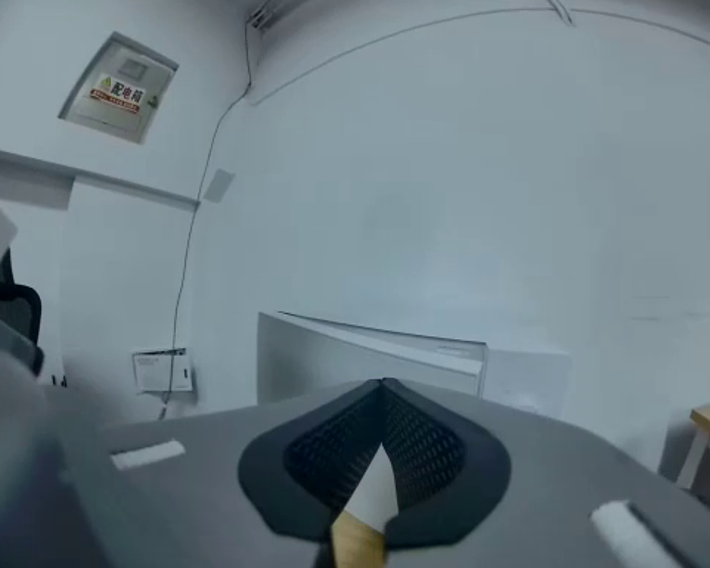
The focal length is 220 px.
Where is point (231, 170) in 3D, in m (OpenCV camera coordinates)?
(-0.741, -0.651, 1.147)

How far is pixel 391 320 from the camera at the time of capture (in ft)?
1.95

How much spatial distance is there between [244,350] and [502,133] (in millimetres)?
1209

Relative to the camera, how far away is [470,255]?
502 mm

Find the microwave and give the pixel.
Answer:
[365,348]

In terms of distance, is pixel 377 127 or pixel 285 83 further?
pixel 285 83

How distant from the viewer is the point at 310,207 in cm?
77.7

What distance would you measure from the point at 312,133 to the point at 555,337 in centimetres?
109.0

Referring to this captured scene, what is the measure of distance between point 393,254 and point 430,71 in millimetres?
697

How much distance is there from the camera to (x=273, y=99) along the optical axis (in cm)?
103.7

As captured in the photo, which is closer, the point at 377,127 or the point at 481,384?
the point at 481,384

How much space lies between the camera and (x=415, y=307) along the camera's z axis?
22.21 inches

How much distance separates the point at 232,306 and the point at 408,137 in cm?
98.5

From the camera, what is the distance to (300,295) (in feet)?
2.50

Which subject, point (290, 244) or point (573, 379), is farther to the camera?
point (290, 244)

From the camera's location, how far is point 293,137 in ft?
2.90

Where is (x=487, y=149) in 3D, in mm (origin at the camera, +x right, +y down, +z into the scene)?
(356, -367, 481)

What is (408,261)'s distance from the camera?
58.2 cm
